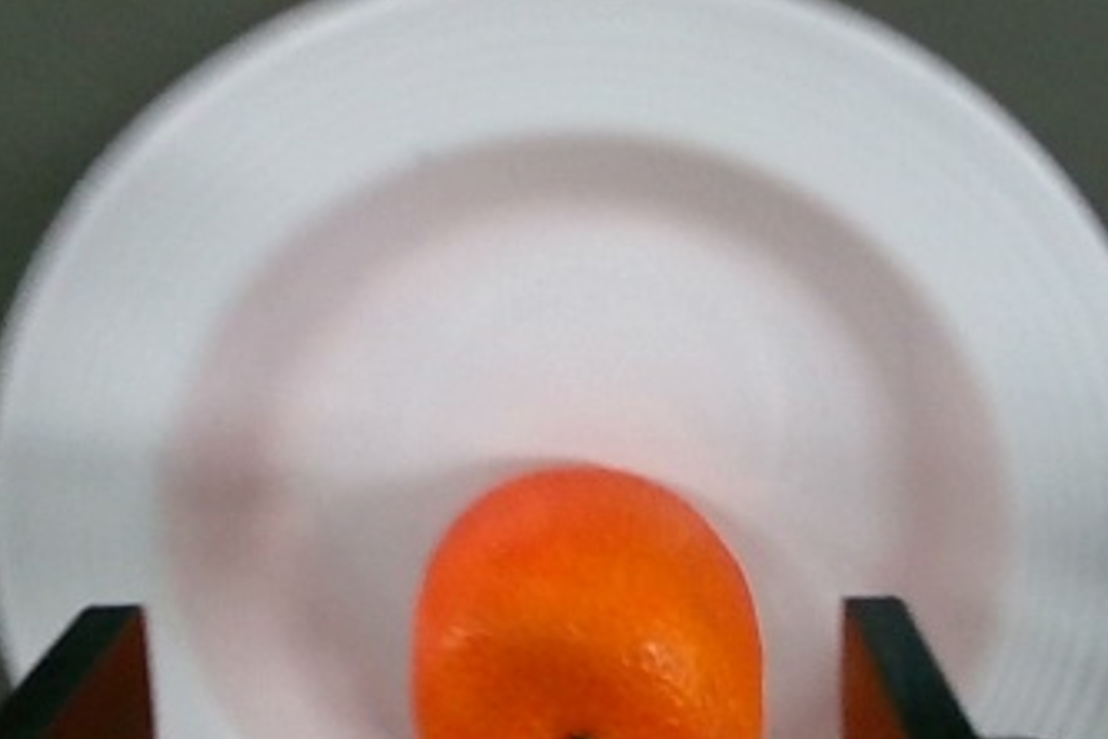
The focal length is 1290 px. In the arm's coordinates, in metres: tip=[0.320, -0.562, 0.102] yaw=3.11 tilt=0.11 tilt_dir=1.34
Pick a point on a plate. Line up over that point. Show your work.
Plate: at (487, 218)
Spot straight below the gripper: (540, 432)
Error right in the image ≈ -0.009 m
Error up in the image ≈ 0.044 m
Image right, in the arm's axes = (cos(yaw), sin(yaw)) = (cos(3.11), sin(3.11)) = (-1.000, 0.032)
Image up, in the arm's axes = (-sin(yaw), cos(yaw)) = (-0.032, -1.000)
Move = error right · image right + error up · image up = -0.009 · (-1.000, 0.032) + 0.044 · (-0.032, -1.000) = (0.008, -0.044) m
Goal = tip + move = (0.320, -0.562) + (0.008, -0.044) = (0.328, -0.606) m
Length of the move = √(0.008² + (-0.044)²) = 0.045 m
Lined up before moving (within 0.02 m)? 0.045 ≥ 0.02, so no
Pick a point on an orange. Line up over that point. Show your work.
Orange: at (583, 644)
Spot straight below the gripper: (540, 432)
Error right in the image ≈ 0.009 m
Error up in the image ≈ -0.018 m
Image right, in the arm's axes = (cos(yaw), sin(yaw)) = (cos(3.11), sin(3.11)) = (-1.000, 0.032)
Image up, in the arm's axes = (-sin(yaw), cos(yaw)) = (-0.032, -1.000)
Move = error right · image right + error up · image up = 0.009 · (-1.000, 0.032) + (-0.018) · (-0.032, -1.000) = (-0.008, 0.018) m
Goal = tip + move = (0.320, -0.562) + (-0.008, 0.018) = (0.312, -0.544) m
Length of the move = √((-0.008)² + 0.018²) = 0.01970 m
Lined up before moving (within 0.02 m)? 0.01970 < 0.02, so yes
